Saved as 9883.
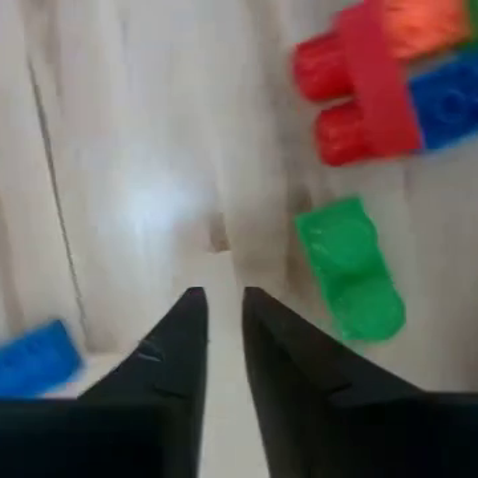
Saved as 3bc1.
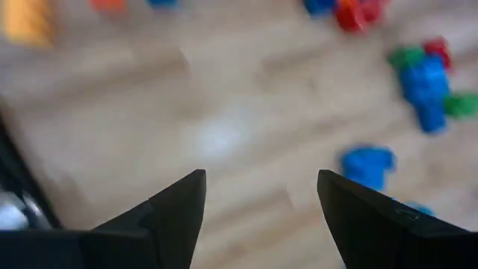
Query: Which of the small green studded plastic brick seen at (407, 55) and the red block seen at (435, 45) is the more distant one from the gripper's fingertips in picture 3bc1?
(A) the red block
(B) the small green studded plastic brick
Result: A
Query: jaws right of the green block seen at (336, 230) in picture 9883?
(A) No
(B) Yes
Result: A
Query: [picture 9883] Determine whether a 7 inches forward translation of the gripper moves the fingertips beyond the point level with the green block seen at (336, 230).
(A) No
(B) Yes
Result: B
